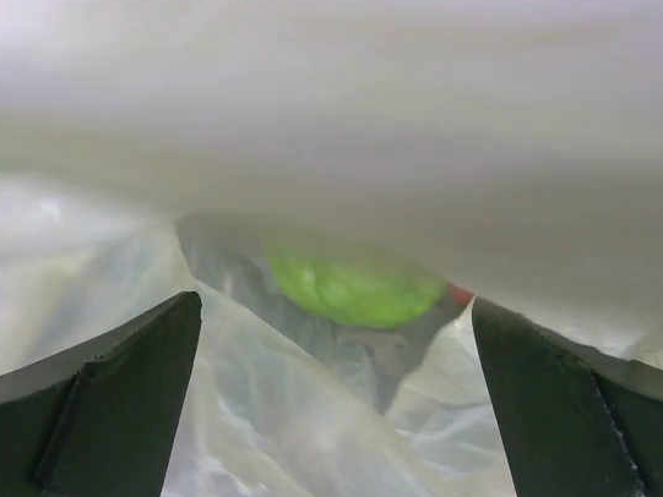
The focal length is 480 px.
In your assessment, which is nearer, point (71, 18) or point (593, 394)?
point (593, 394)

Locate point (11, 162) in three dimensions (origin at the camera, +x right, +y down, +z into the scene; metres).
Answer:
(-0.153, -0.041, 0.230)

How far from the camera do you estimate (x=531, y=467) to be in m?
0.104

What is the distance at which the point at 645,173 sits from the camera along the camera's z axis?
21.3 cm

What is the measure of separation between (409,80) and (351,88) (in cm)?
2.7

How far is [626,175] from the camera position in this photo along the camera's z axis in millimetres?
213

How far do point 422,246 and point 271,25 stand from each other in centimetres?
12.4

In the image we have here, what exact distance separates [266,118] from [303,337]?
0.338 feet

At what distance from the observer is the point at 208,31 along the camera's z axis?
22.3cm

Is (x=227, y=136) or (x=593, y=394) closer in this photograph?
(x=593, y=394)

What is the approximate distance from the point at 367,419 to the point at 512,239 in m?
0.105

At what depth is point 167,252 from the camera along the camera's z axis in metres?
0.227

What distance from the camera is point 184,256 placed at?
227mm

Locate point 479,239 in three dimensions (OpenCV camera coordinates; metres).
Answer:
(0.068, -0.004, 0.219)

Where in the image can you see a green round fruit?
(354, 288)

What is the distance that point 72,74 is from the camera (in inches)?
8.94

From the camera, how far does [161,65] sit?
0.224 m

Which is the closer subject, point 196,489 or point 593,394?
point 593,394
